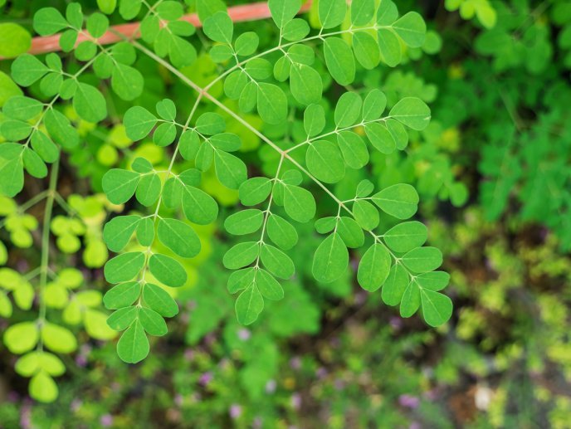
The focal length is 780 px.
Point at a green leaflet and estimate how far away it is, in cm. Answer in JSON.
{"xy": [330, 259], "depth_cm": 26.2}
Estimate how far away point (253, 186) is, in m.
0.265
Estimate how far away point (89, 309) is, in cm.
37.2
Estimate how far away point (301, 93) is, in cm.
26.8
